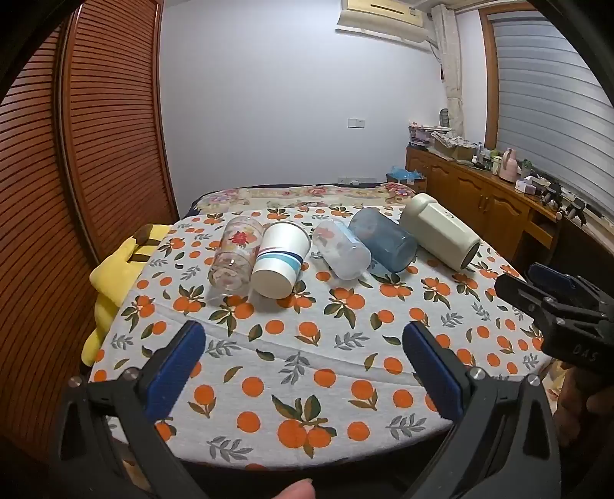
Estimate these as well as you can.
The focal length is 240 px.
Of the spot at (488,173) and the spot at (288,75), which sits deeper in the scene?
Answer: the spot at (288,75)
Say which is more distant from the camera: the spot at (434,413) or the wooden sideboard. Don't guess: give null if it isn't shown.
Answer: the wooden sideboard
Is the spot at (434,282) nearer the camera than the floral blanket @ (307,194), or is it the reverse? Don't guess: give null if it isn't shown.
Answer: the spot at (434,282)
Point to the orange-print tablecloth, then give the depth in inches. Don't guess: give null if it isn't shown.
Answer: (307,364), 8.5 in
